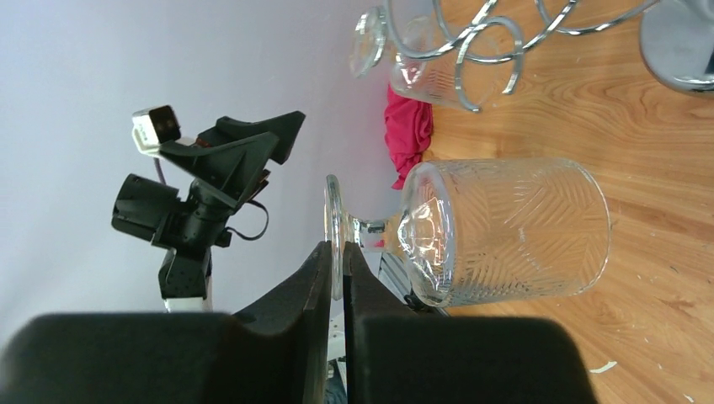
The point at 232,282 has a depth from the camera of 87.9 cm.
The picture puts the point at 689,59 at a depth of 27.9 cm.
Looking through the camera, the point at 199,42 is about 72.3 cm away.
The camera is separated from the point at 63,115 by 70.1 cm.
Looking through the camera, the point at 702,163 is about 28.2 cm away.
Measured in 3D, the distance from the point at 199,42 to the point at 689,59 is 75.3 cm.
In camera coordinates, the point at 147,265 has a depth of 82.0 cm.
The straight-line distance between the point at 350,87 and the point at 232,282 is 54.0 cm.
